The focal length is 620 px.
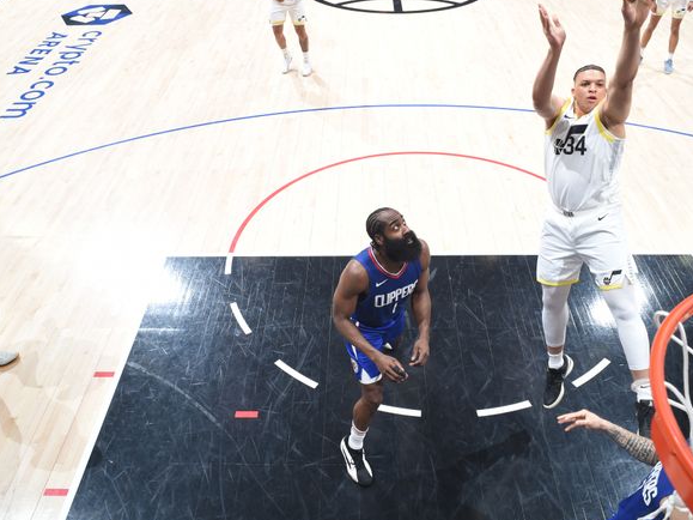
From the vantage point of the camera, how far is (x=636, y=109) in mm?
7503

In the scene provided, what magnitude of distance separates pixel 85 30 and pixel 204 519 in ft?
29.7

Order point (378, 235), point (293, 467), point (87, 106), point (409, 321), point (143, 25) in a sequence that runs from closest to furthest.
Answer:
point (378, 235) → point (293, 467) → point (409, 321) → point (87, 106) → point (143, 25)

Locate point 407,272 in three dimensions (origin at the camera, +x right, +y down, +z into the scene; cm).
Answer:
(33, 7, 335)

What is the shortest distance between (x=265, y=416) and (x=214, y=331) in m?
0.92

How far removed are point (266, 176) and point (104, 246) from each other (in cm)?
177

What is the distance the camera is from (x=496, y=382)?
169 inches

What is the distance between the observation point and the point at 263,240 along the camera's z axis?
18.7 feet

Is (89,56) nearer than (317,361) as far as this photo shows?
No

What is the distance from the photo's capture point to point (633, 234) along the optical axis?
18.4 ft

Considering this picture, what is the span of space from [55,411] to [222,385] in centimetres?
112

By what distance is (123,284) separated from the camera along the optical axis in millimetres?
5313

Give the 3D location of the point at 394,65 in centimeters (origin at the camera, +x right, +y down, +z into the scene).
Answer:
(68, -276, 872)

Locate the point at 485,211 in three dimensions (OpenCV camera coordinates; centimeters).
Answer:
(134, -47, 594)

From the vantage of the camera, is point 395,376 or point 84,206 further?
point 84,206

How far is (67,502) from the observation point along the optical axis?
3.75m

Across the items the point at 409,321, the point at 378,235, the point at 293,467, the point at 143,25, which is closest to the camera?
the point at 378,235

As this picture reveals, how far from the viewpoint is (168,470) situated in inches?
153

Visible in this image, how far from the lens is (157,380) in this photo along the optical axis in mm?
4450

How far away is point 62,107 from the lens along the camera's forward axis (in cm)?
803

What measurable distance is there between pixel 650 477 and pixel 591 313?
2.46 meters

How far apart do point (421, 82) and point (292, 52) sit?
2.07 metres

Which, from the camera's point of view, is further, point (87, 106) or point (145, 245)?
point (87, 106)
